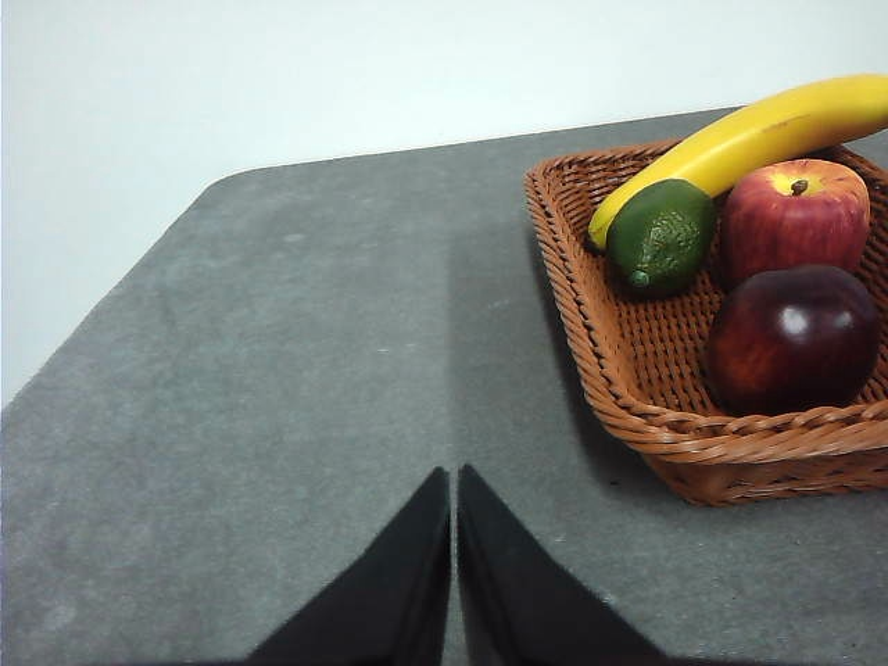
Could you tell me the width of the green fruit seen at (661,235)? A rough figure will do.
0.05 m
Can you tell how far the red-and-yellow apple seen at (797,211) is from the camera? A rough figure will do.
0.30 m
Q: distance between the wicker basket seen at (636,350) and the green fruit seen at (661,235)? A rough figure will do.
0.06 m
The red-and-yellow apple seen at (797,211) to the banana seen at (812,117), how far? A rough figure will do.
0.10 m
